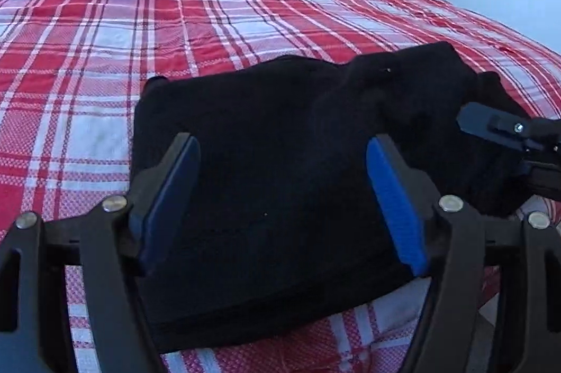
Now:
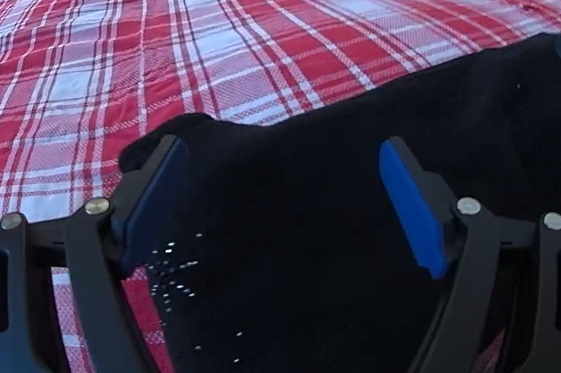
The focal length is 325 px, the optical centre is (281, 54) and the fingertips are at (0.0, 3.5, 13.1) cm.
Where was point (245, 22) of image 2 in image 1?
[274, 18]
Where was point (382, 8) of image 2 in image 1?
[386, 28]
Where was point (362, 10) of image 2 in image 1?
[370, 27]
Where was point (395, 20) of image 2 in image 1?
[397, 37]
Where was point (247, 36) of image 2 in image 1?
[279, 28]
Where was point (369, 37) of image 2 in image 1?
[379, 44]
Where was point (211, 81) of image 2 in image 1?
[256, 52]
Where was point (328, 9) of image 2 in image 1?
[343, 22]
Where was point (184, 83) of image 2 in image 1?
[231, 50]
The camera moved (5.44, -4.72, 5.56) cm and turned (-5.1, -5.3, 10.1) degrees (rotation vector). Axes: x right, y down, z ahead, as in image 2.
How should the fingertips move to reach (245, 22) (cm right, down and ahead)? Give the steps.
Match in image 1: (274, 18)
Lens distortion: small
Corrected for the turn = (274, 18) rotated by (5.1, 5.3, -10.1) degrees = (295, -12)
Shift in x = 295 − 245 = 50 px
Pixels from centre = 295 − 281 = 14 px
Depth = (focal length × move right − pixels from centre × move ahead) ÷ shift = (325 × 5.44 − 14 × 5.56) ÷ 50 = (1768 − 77.84) ÷ 50 = 1690.16 ÷ 50 = 33.8 cm
Right of the camera = (x − centre x) × depth ÷ focal length = (245 − 281) × 33.8 ÷ 325 = -3.7 cm
Down from the camera = (y − centre y) × depth ÷ focal length = (22 − 54) × 33.8 ÷ 325 = -3.3 cm
Offset = (right, down, depth) − fingertips = (-3.7, -3.3, 33.8) − (0.0, 3.5, 13.1) = (-3.7, -6.8, 20.7) cm
Between the fingers? no
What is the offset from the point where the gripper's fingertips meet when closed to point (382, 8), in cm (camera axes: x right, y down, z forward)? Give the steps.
Match in image 1: (386, 28)
Lens distortion: small
Corrected for the turn = (386, 28) rotated by (5.1, 5.3, -10.1) degrees = (413, -24)
Shift in y = -24 − 8 = -32 px
Pixels from centre = -24 − 54 = -78 px
Depth = (focal length × move down − pixels from centre × move ahead) ÷ shift = (325 × (-4.72) − (-78) × 5.56) ÷ (-32) = (-1534 − (-433.68)) ÷ (-32) = -1100.32 ÷ (-32) = 34.4 cm
Right of the camera ≈ 11.2 cm
Down from the camera ≈ -5.1 cm
Offset = (right, down, depth) − fingertips = (11.2, -5.1, 34.4) − (0.0, 3.5, 13.1) = (11.2, -8.6, 21.3) cm
Between the fingers? no
